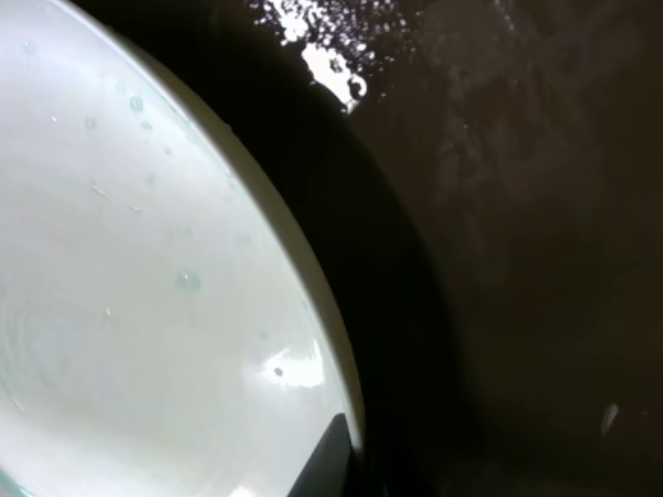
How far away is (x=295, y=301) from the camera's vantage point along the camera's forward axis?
0.302 feet

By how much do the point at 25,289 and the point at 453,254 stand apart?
11.4 centimetres

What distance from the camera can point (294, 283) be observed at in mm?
91

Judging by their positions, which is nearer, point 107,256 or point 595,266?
point 595,266

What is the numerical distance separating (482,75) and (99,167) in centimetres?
8.0

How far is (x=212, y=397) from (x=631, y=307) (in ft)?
0.281

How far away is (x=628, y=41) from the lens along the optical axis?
0.062 m

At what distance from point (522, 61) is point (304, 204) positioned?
4.3 cm

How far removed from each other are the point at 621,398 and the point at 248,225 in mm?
70

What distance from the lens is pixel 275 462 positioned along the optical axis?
10.8 cm

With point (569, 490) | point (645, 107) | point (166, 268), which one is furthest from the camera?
point (166, 268)

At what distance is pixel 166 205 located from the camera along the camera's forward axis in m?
0.101

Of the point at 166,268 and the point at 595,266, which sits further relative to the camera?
the point at 166,268

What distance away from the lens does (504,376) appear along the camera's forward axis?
0.082 meters

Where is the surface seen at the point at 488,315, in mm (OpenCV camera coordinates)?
(26, 11, 80)

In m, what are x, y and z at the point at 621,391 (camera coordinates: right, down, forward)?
(0.047, 0.023, 0.076)

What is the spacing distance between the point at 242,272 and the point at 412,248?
34 mm

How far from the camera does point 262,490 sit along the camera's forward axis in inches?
4.42

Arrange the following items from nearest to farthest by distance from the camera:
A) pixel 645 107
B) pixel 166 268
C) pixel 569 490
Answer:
1. pixel 645 107
2. pixel 569 490
3. pixel 166 268

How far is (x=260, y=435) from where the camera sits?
10.7 cm

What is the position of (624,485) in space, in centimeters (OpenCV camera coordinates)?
(5.0, 4.1, 8.0)

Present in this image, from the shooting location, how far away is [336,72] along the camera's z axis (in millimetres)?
81

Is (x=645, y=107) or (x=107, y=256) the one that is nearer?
(x=645, y=107)
